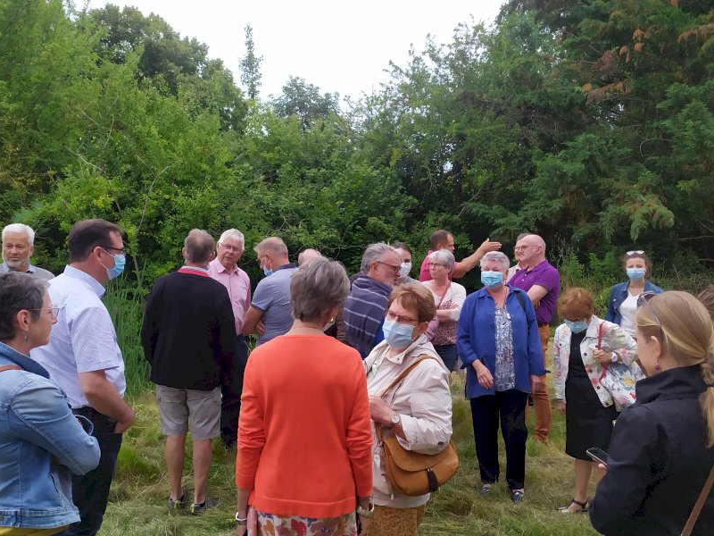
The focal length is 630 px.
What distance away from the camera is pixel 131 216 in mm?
10155

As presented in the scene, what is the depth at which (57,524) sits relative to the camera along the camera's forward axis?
2.11m

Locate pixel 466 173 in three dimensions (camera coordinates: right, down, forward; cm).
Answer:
(254, -219, 1463)

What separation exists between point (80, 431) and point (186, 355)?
6.49 ft

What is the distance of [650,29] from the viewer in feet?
40.1

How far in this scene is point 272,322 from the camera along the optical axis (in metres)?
4.77

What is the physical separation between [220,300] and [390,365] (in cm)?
157

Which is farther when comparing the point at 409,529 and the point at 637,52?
the point at 637,52

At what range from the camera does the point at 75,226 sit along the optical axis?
3053 millimetres

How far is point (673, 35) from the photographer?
12255 mm

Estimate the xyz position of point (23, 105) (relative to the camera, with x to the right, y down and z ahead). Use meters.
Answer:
(-5.98, -2.90, 11.09)

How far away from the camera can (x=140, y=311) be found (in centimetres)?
794

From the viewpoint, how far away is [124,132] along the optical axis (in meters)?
11.7

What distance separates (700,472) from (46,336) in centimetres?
221

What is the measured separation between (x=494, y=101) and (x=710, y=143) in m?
4.77

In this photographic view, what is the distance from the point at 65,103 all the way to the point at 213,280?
9.15 metres

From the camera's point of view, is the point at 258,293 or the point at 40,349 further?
the point at 258,293

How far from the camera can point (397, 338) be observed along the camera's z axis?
3.03 meters

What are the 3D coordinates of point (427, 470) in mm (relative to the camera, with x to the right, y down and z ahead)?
(318, 921, 2862)

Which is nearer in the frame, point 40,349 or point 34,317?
point 34,317

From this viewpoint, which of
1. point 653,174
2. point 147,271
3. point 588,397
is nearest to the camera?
point 588,397

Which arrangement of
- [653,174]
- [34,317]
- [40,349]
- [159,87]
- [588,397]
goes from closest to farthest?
[34,317]
[40,349]
[588,397]
[653,174]
[159,87]

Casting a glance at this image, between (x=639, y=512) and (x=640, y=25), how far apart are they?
12.7m
